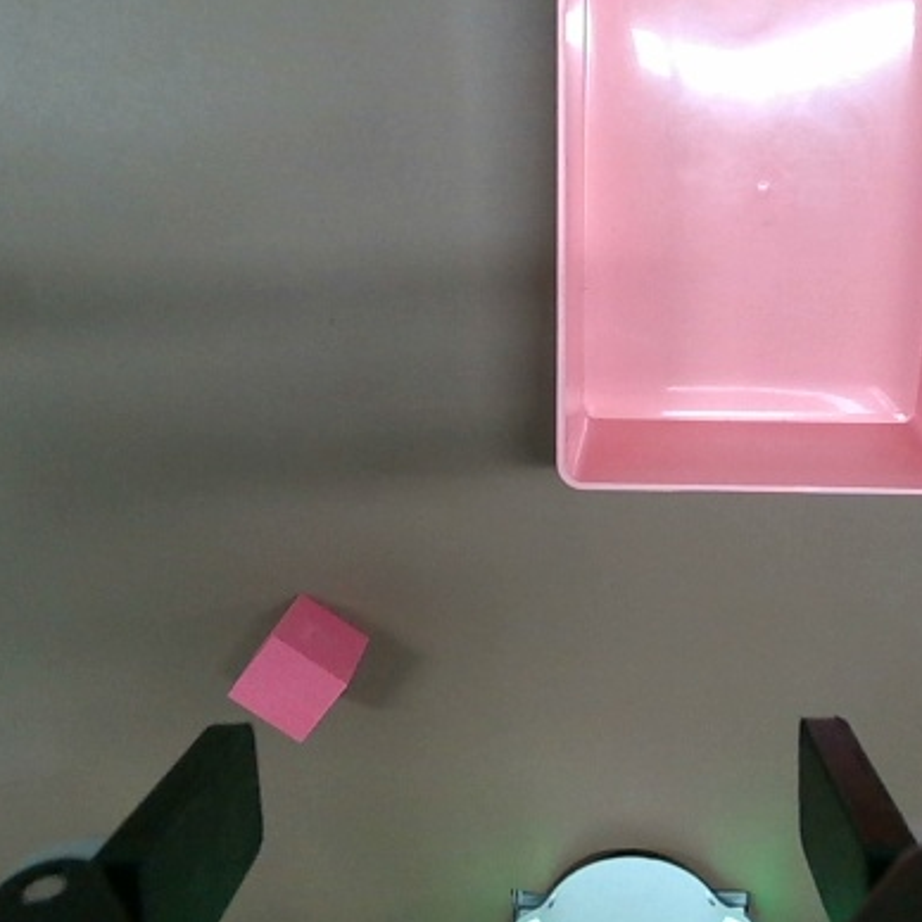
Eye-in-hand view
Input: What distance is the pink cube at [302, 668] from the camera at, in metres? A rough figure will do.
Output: 0.61 metres
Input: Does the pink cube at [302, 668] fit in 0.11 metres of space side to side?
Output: yes
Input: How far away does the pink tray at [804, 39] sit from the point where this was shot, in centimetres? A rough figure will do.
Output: 54 centimetres
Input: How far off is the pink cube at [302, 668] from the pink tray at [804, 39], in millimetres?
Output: 508 millimetres
